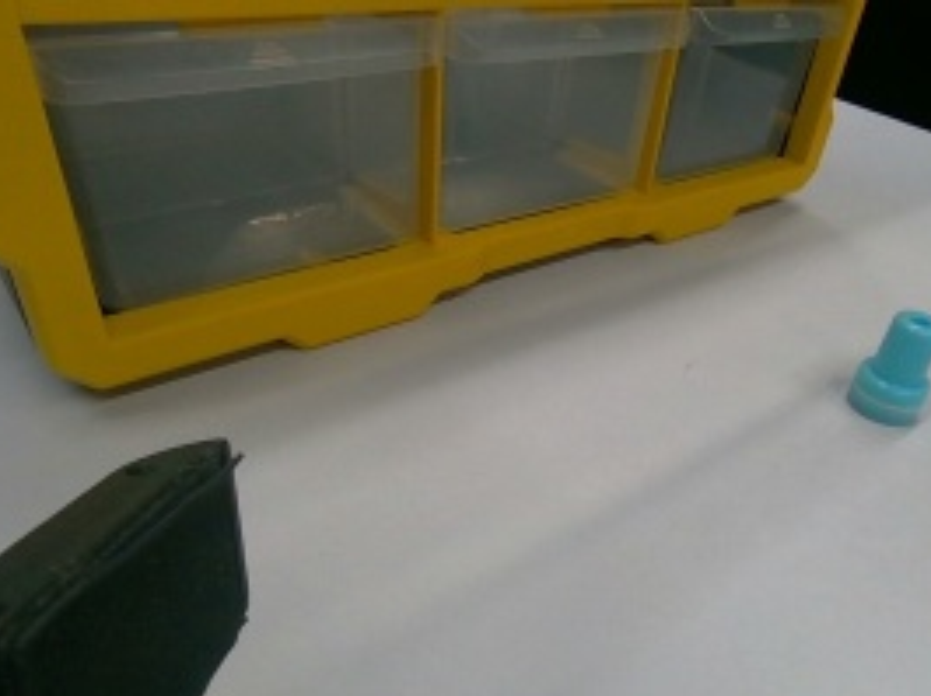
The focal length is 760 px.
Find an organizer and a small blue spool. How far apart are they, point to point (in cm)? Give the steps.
Organizer: at (243, 169), depth ≈ 23.7 cm
Small blue spool: at (887, 393), depth ≈ 27.2 cm
Difference in the image plane ≈ 22.9 cm
Depth difference = 27.2 - 23.7 = 3.5 cm
Total distance = √(difference in the image plane² + depth difference²) = √(22.9² + 3.5²) = 23.2 cm
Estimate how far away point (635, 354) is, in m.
0.30
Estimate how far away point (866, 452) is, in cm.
26.3
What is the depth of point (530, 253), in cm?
32.5
